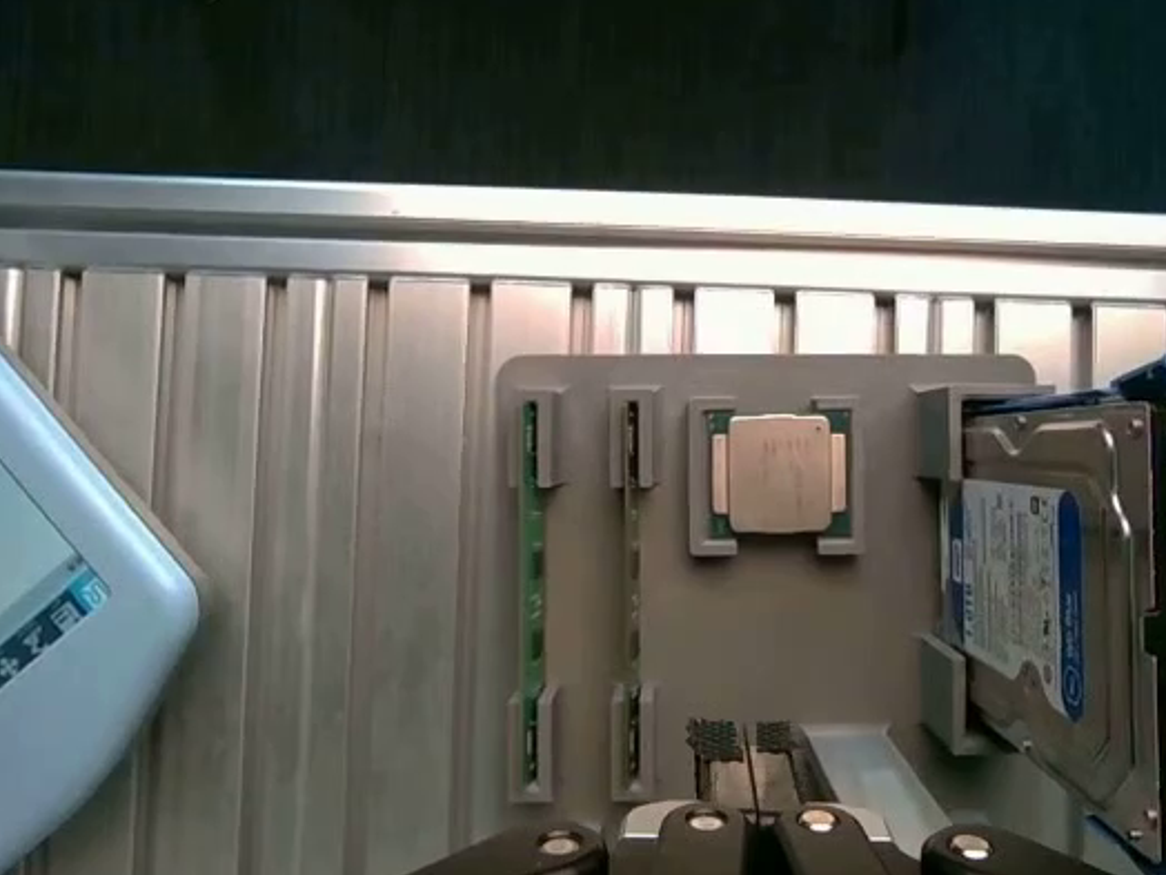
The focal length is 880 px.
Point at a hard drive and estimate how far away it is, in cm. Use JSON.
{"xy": [1095, 631], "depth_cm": 21.2}
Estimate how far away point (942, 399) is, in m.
0.308
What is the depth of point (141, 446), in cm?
33.5
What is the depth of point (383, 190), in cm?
34.4
